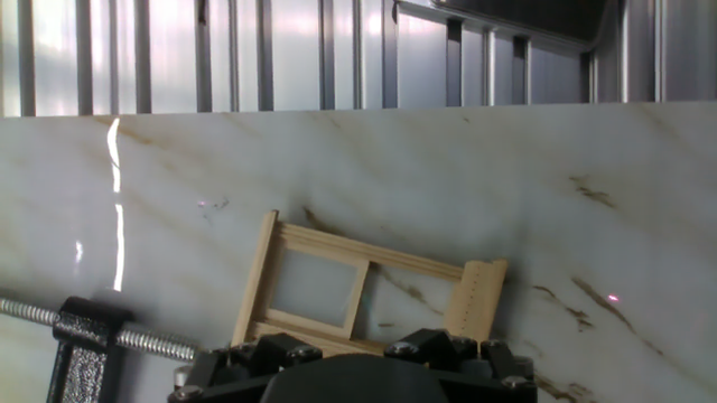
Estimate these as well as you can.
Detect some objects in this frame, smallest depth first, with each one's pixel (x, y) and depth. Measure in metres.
1. wooden frame: [476, 291]; 0.297 m
2. black metal clamp: [89, 364]; 0.316 m

